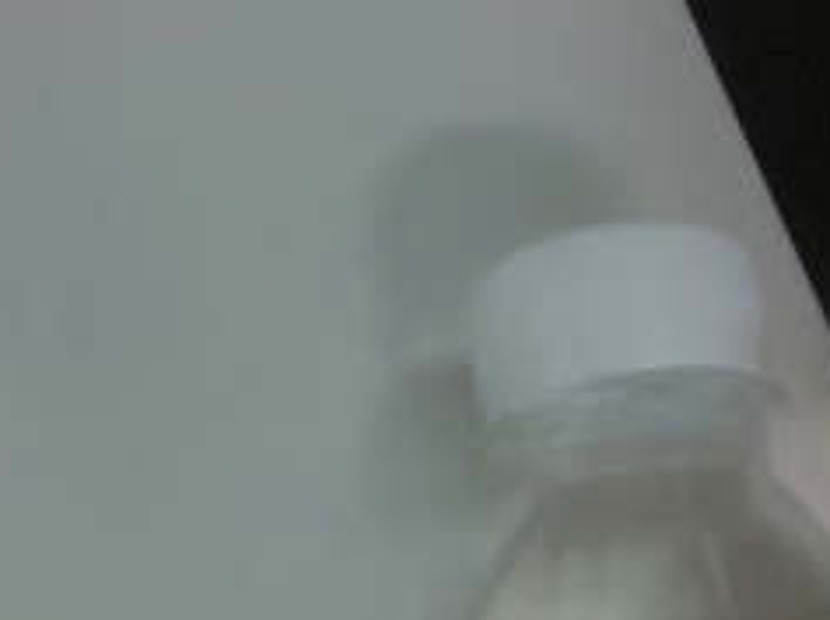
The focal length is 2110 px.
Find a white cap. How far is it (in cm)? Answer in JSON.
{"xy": [597, 302], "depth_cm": 22.3}
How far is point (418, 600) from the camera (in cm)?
25.0
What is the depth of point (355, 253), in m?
0.260
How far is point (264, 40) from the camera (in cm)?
26.7
